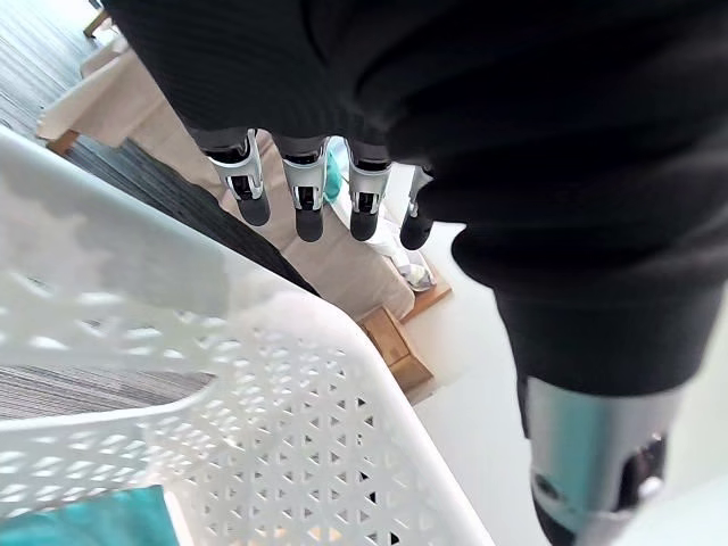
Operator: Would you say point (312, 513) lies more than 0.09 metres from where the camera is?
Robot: Yes.
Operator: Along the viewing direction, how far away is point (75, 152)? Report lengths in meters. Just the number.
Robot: 1.086
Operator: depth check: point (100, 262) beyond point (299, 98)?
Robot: Yes.
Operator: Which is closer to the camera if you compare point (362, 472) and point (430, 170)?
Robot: point (430, 170)
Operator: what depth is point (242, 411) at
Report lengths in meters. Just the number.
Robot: 0.218
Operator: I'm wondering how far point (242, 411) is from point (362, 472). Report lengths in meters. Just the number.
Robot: 0.083
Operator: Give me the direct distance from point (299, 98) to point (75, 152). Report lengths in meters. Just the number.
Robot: 1.423
